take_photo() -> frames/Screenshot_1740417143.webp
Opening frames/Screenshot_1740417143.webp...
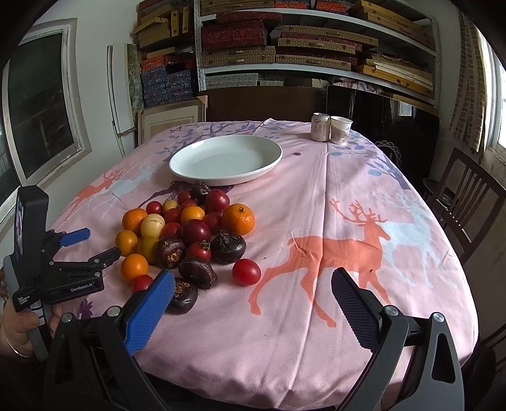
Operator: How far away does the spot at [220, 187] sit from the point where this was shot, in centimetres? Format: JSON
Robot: {"estimate_cm": 37.2}
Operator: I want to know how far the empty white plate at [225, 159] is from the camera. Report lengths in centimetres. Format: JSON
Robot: {"estimate_cm": 46.1}
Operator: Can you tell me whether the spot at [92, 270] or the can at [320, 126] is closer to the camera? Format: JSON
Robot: {"estimate": "spot at [92, 270]"}
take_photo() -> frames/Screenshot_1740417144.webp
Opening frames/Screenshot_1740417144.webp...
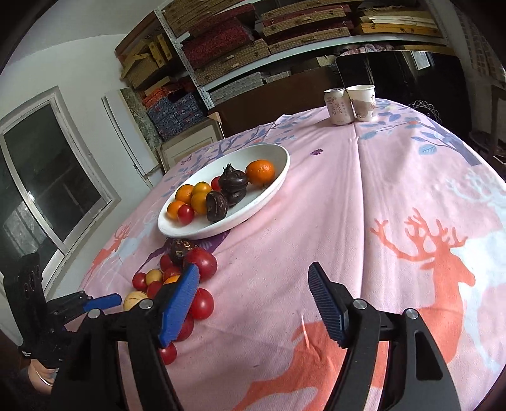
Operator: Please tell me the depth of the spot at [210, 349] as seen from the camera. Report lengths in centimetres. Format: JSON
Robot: {"estimate_cm": 14.1}
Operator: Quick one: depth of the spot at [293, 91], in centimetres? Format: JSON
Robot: {"estimate_cm": 102.2}
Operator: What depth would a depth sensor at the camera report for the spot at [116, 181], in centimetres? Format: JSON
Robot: {"estimate_cm": 120.0}
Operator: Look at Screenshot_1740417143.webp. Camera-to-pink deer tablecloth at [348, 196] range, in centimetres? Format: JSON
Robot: {"estimate_cm": 33.2}
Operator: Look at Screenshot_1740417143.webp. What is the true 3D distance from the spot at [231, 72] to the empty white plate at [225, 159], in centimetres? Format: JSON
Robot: {"estimate_cm": 118.4}
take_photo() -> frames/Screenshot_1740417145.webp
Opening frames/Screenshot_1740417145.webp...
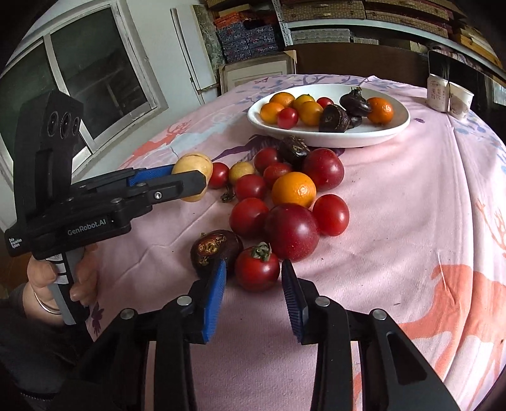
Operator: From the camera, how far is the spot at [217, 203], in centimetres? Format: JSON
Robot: {"estimate_cm": 19.9}
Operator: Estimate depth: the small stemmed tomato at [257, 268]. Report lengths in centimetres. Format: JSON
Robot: {"estimate_cm": 11.0}
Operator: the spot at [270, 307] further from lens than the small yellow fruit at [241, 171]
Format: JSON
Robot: {"estimate": false}
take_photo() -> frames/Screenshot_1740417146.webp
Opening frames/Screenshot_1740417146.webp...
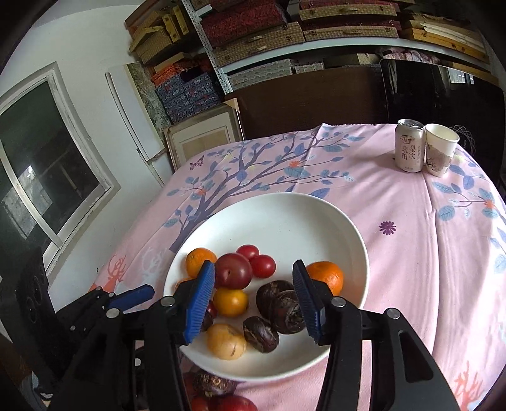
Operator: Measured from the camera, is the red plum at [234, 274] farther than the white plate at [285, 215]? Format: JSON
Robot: {"estimate": false}
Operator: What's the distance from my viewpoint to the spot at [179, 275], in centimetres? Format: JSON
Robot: {"estimate_cm": 25.9}
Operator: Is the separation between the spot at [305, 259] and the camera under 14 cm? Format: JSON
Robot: {"estimate": false}
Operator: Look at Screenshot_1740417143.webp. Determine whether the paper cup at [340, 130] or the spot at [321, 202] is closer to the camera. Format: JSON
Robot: {"estimate": "spot at [321, 202]"}
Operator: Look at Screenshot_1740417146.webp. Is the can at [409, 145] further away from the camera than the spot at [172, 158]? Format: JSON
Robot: {"estimate": false}
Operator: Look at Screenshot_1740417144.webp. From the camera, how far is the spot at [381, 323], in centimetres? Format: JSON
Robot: {"estimate_cm": 6.2}
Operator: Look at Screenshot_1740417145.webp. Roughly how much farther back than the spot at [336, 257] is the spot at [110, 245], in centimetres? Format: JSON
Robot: {"estimate_cm": 6.5}
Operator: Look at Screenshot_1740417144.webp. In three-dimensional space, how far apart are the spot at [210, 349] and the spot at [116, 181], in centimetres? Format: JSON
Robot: {"estimate_cm": 151.7}
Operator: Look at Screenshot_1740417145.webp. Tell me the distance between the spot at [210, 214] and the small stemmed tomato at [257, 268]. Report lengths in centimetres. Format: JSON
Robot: {"estimate_cm": 9.8}
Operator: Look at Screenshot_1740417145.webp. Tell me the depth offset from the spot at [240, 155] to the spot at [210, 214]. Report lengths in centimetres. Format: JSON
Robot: {"estimate_cm": -6.5}
